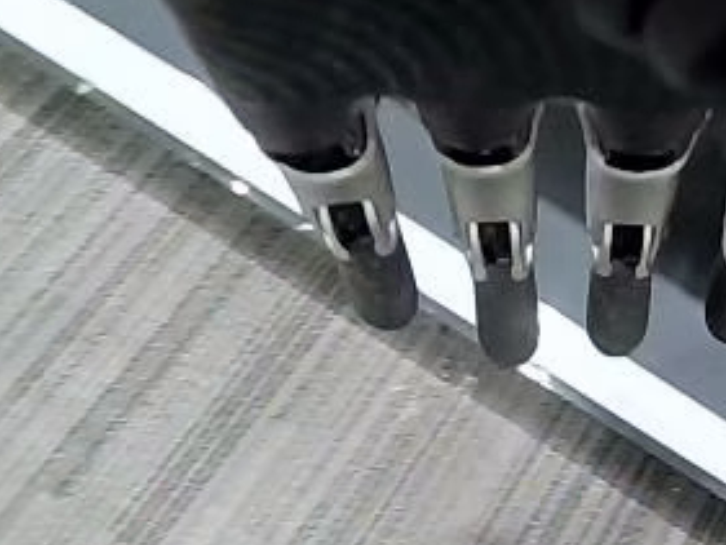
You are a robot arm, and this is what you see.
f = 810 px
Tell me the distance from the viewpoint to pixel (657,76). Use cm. 8.4
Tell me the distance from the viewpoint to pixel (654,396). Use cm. 40.8
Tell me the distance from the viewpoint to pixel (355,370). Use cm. 58.5
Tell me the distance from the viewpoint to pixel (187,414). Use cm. 58.0
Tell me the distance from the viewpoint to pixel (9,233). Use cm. 63.8
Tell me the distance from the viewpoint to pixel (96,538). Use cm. 55.4
